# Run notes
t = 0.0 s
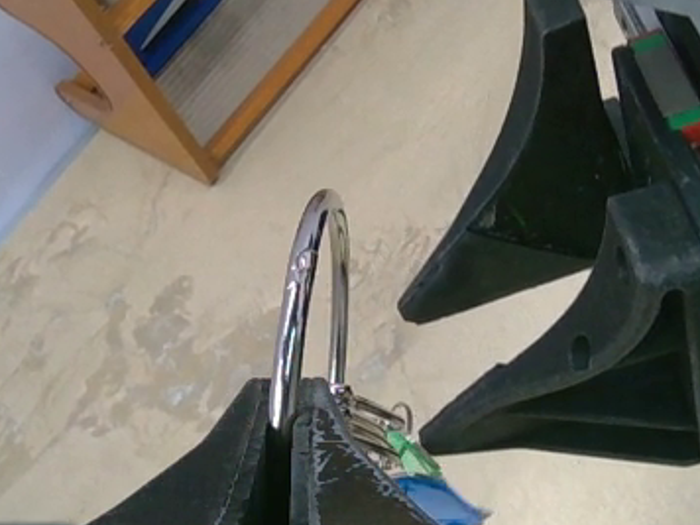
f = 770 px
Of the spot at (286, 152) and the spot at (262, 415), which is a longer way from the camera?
The spot at (286, 152).

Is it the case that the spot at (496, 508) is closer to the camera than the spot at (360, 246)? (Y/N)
Y.

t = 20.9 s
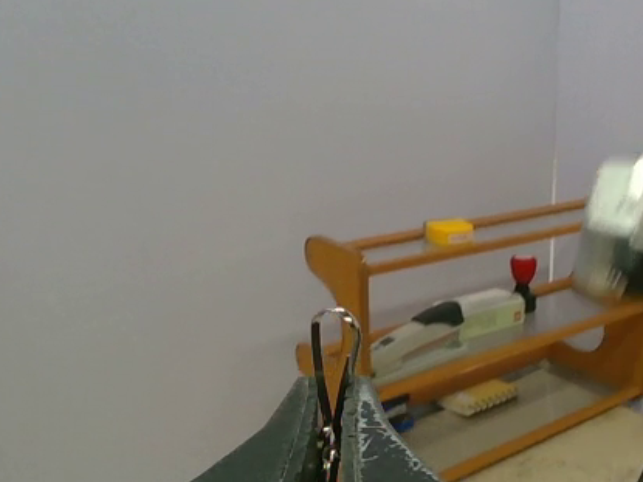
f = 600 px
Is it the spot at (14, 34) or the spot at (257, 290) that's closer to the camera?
The spot at (14, 34).

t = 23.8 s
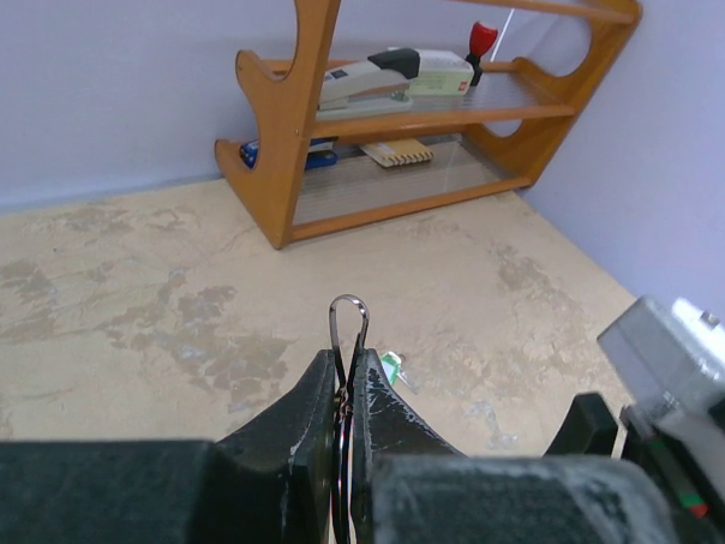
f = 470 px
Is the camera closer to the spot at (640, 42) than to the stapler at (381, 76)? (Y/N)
N.

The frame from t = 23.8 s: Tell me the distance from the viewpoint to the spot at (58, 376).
About 38.9 centimetres.

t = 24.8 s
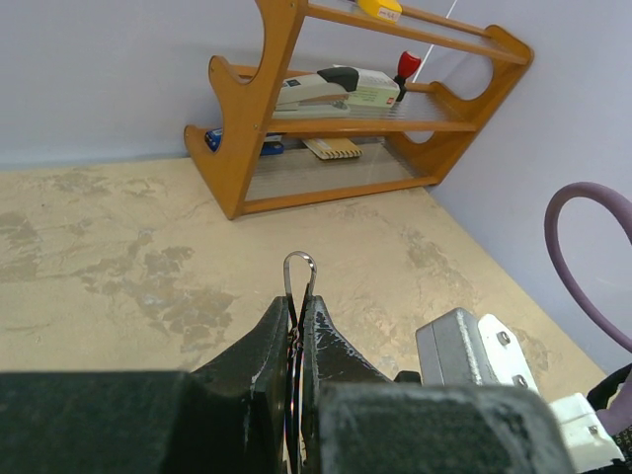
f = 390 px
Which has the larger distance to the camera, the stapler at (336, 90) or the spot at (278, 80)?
The stapler at (336, 90).

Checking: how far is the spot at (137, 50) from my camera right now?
About 49.5 centimetres.

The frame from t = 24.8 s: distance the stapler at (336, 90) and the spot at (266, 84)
About 13.5 centimetres.

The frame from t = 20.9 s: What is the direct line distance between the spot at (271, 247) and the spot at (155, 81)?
About 22.1 centimetres.

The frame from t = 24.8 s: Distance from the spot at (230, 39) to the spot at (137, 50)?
About 12.9 centimetres.

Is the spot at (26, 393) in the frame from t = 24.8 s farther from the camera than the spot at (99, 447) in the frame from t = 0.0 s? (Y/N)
N.

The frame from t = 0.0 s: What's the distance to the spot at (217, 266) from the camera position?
About 54.6 centimetres.

